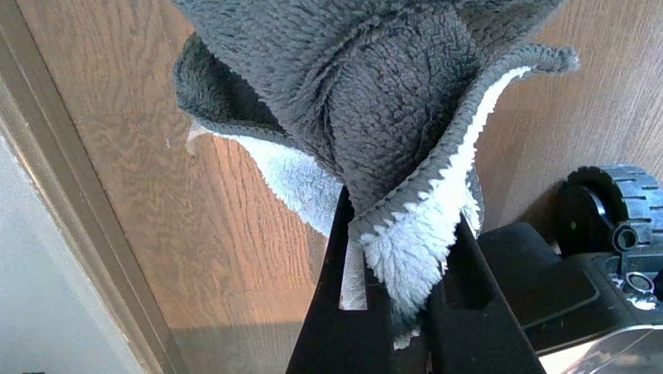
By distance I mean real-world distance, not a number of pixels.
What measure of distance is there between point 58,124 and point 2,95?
0.063 m

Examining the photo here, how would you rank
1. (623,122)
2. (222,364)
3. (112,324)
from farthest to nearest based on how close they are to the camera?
(222,364) > (112,324) > (623,122)

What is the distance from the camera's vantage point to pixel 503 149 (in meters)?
0.499

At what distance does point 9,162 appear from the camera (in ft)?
1.264

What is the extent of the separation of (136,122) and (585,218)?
0.510 metres

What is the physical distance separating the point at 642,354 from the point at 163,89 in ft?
1.661

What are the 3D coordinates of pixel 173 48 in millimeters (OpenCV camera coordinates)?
(-148, -130, 410)

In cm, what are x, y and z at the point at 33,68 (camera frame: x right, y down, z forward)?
(-26.6, -10.5, 39.5)

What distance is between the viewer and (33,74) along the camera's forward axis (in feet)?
1.294

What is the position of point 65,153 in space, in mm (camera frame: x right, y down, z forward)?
(-264, -33, 435)

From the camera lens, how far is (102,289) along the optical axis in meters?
0.511

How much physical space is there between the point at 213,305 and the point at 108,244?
19.5 centimetres

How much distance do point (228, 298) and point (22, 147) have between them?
0.345 m

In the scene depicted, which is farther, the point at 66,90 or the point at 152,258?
the point at 152,258

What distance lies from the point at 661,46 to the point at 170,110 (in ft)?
1.702

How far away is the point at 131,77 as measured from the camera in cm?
42.5

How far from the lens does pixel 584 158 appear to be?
1.679 feet

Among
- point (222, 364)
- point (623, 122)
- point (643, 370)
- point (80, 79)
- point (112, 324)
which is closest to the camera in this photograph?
point (643, 370)

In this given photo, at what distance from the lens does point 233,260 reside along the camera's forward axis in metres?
0.593

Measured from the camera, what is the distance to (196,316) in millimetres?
663

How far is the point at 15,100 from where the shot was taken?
37.3 cm

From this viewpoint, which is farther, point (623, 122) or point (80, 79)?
point (623, 122)

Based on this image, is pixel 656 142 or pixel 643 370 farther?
pixel 656 142
